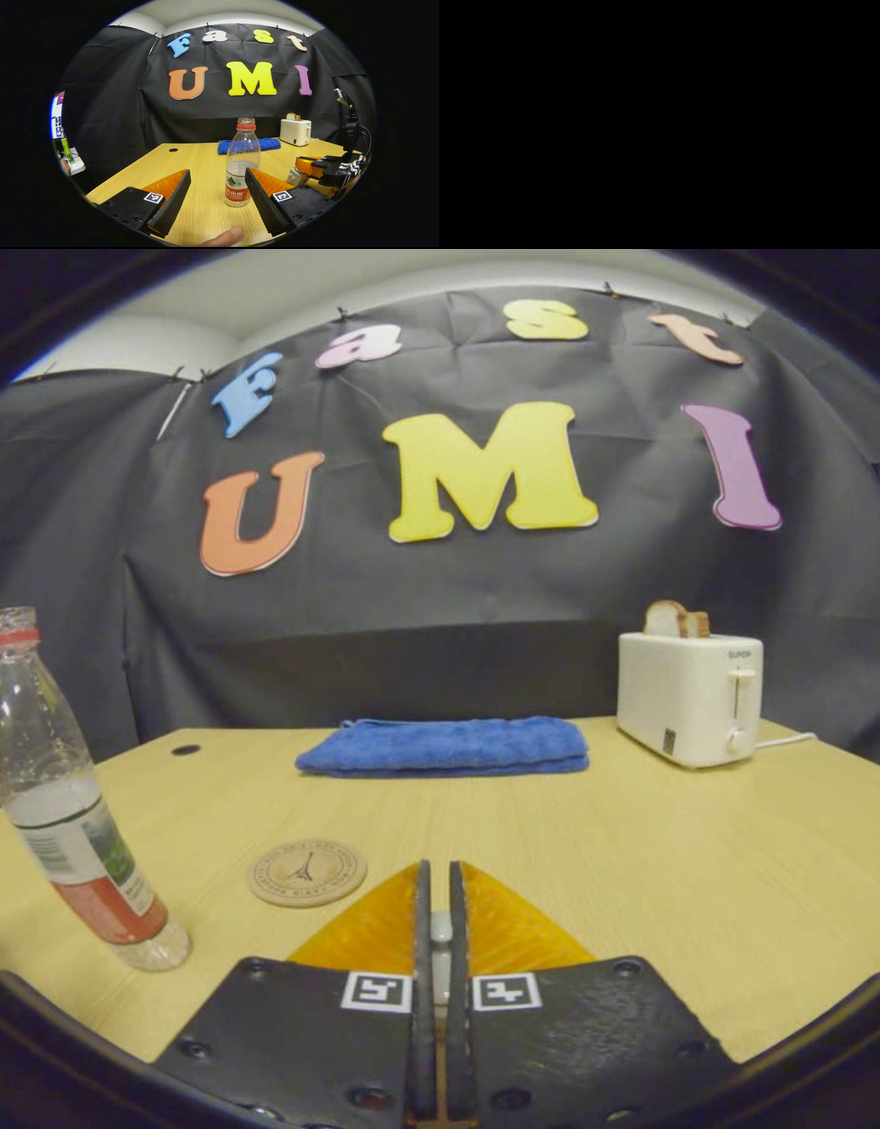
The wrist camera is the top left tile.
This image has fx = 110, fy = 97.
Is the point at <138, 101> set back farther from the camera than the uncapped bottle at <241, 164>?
Yes
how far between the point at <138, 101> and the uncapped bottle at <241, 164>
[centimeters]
~79.3 cm
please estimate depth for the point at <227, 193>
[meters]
~0.173 m
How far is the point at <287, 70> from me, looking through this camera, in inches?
~23.9 in
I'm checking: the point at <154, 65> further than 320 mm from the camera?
Yes
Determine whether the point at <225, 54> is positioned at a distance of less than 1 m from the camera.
Yes
